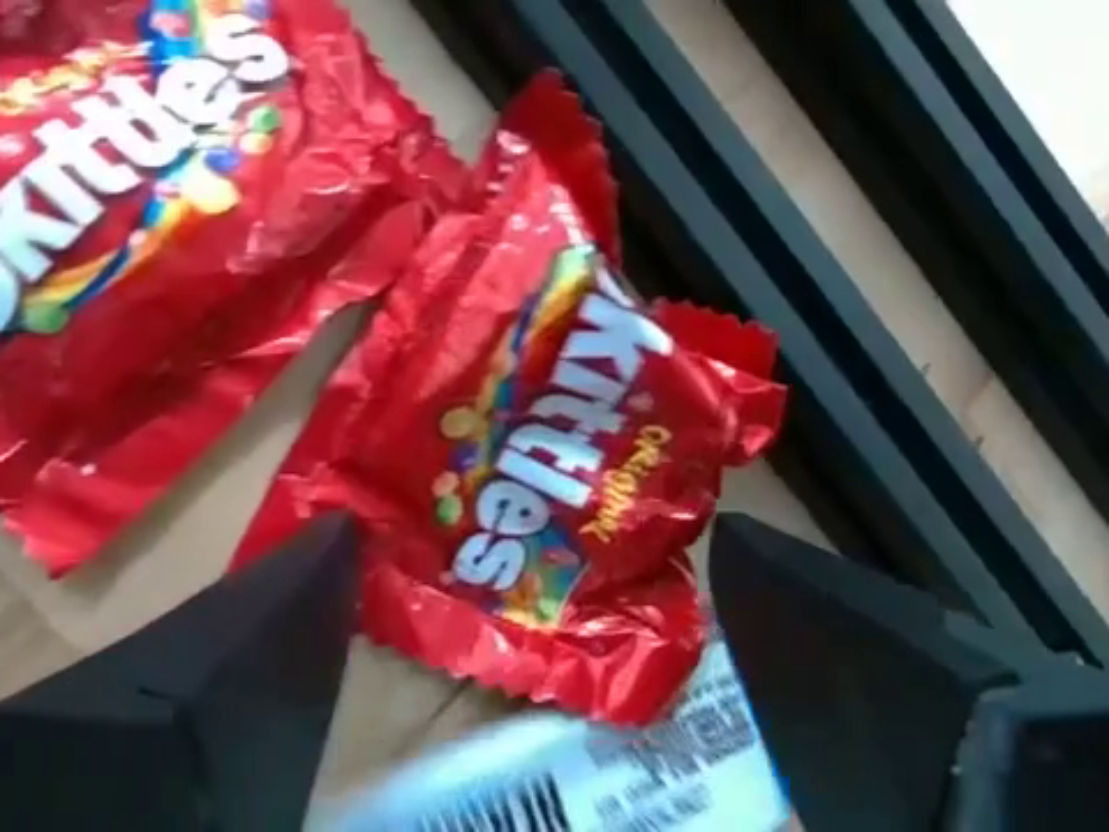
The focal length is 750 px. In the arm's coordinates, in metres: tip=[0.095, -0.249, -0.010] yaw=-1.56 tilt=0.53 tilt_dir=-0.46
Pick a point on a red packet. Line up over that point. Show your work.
Red packet: pixel (541, 463)
Spot straight below the gripper: (545, 544)
Offset right in the picture ≈ -0.002 m
Offset up in the picture ≈ 0.011 m
Picture right, in the arm's axes = (cos(yaw), sin(yaw)) = (cos(-1.56), sin(-1.56)) = (0.011, -1.000)
Picture up, in the arm's axes = (-sin(yaw), cos(yaw)) = (1.000, 0.011)
Move = offset right * picture right + offset up * picture up = -0.002 * (0.011, -1.000) + 0.011 * (1.000, 0.011) = (0.011, 0.002) m
Target = tip + move = (0.095, -0.249) + (0.011, 0.002) = (0.106, -0.247) m
Distance to move = sqrt(0.011^2 + 0.002^2) = 0.011 m
Lined up before moving (within 0.02 m)? 0.011 < 0.02, so yes
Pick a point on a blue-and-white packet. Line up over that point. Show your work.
Blue-and-white packet: pixel (608, 752)
Spot straight below the gripper: (545, 544)
Offset right in the picture ≈ 0.013 m
Offset up in the picture ≈ -0.032 m
Picture right, in the arm's axes = (cos(yaw), sin(yaw)) = (cos(-1.56), sin(-1.56)) = (0.011, -1.000)
Picture up, in the arm's axes = (-sin(yaw), cos(yaw)) = (1.000, 0.011)
Move = offset right * picture right + offset up * picture up = 0.013 * (0.011, -1.000) + (-0.032) * (1.000, 0.011) = (-0.032, -0.013) m
Target = tip + move = (0.095, -0.249) + (-0.032, -0.013) = (0.063, -0.262) m
Distance to move = sqrt((-0.032)^2 + (-0.013)^2) = 0.035 m
Lined up before moving (within 0.02 m)? 0.035 >= 0.02, so no
